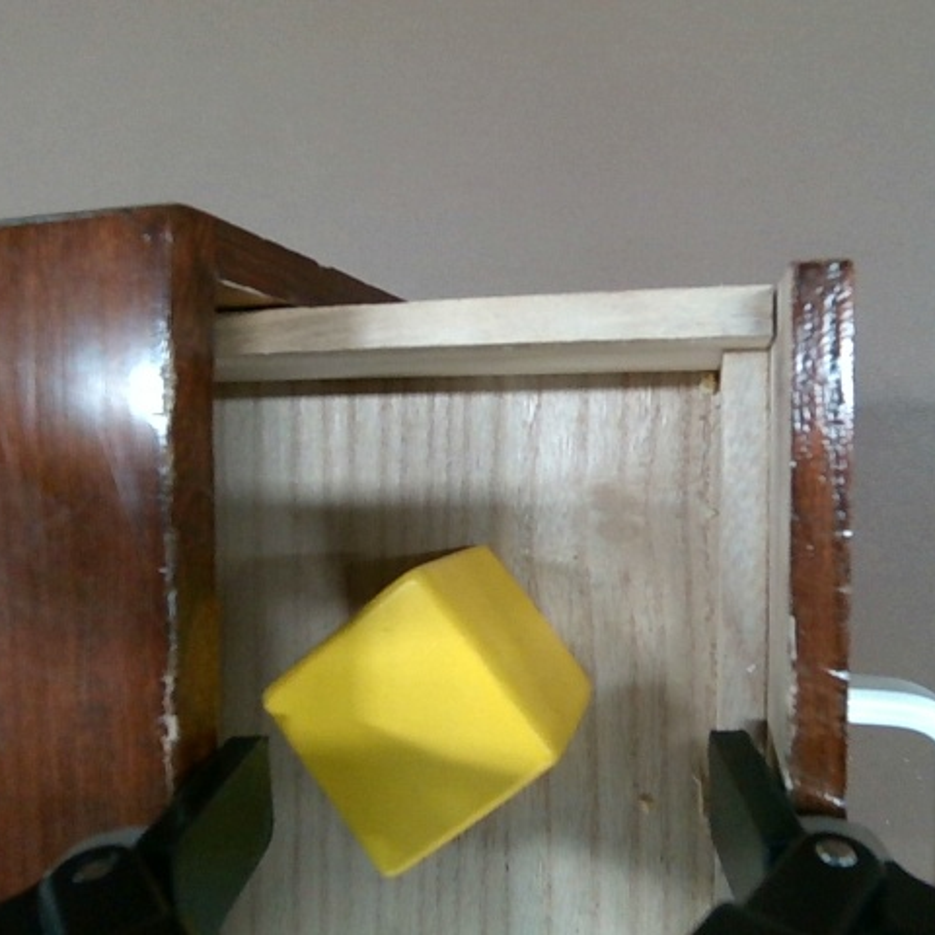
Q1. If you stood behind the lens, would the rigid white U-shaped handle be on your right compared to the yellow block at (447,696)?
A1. yes

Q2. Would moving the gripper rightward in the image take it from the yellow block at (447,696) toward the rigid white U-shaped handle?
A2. yes

